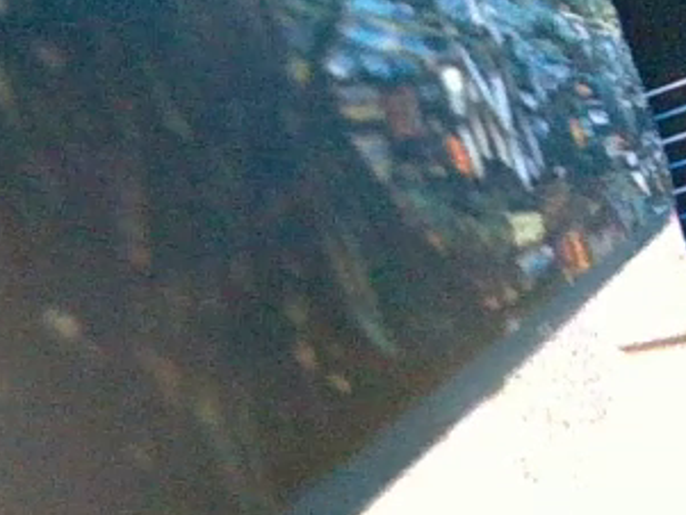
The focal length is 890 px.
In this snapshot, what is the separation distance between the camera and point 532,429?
27.4cm

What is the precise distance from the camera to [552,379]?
304mm

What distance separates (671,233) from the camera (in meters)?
0.581

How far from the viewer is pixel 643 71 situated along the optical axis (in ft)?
2.258

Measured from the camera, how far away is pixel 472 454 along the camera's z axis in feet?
0.766

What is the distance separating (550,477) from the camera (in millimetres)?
275

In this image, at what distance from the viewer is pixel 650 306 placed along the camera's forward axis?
0.466 metres
